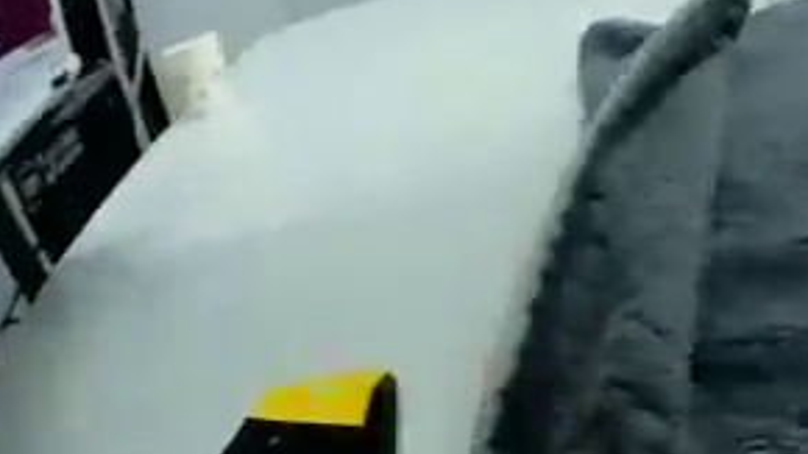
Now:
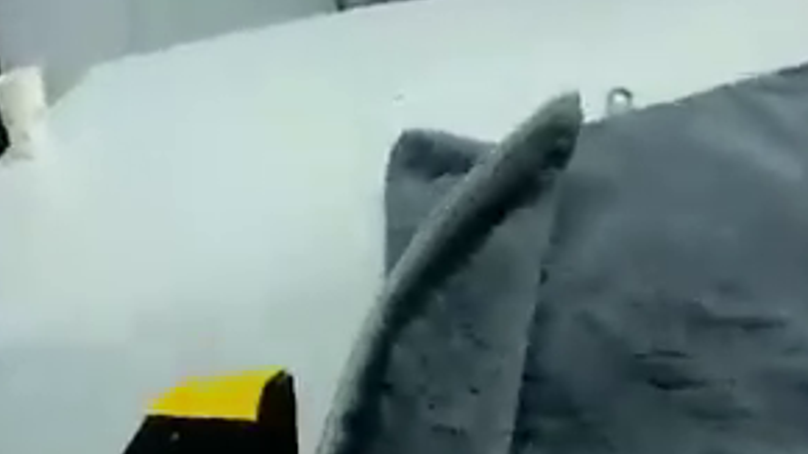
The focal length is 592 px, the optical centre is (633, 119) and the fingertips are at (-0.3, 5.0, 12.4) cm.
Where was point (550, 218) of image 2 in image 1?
[727, 74]
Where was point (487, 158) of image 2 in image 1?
[670, 23]
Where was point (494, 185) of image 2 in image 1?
[678, 43]
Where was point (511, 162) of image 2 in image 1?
[691, 26]
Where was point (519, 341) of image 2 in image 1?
[707, 156]
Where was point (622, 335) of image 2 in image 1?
[794, 151]
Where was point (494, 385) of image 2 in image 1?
[687, 187]
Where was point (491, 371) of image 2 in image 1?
[684, 178]
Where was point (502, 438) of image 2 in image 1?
[696, 223]
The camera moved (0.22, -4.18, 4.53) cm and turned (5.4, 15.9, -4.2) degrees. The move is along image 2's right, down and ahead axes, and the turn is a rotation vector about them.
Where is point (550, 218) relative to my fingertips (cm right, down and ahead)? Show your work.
Same point in image 1: (727, 74)
Lens distortion: small
With the camera's turn undone = (727, 74) rotated by (-5.4, -15.9, 4.2) degrees = (563, 131)
Disparity in y = 131 − 218 = -87 px
Pixels from centre = 131 − 119 = 12 px
Depth = (focal length × move down − pixels from centre × move ahead) ÷ disparity = (592 × (-4.18) − 12 × 4.53) ÷ (-87) = (-2474.56 − 54.36) ÷ (-87) = -2528.92 ÷ (-87) = 29.1 cm
Right of the camera ≈ -4.1 cm
Down from the camera ≈ 5.0 cm
From the fingertips = (right, down, depth) − fingertips = (-4.1, 5.0, 29.1) − (-0.3, 5.0, 12.4) = (-3.8, 0.0, 16.7) cm
Between the fingers? no
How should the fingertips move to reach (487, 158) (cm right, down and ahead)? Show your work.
Same point in image 1: (670, 23)
Lens distortion: small
With the camera's turn undone = (670, 23) rotated by (-5.4, -15.9, 4.2) degrees = (509, 75)
Disparity in y = 75 − 158 = -83 px
Pixels from centre = 75 − 119 = -44 px
Depth = (focal length × move down − pixels from centre × move ahead) ÷ disparity = (592 × (-4.18) − (-44) × 4.53) ÷ (-83) = (-2474.56 − (-199.32)) ÷ (-83) = -2275.24 ÷ (-83) = 27.4 cm
Right of the camera ≈ -6.9 cm
Down from the camera ≈ 1.8 cm
From the fingertips = (right, down, depth) − fingertips = (-6.9, 1.8, 27.4) − (-0.3, 5.0, 12.4) = (-6.6, -3.2, 15.0) cm
Between the fingers? no
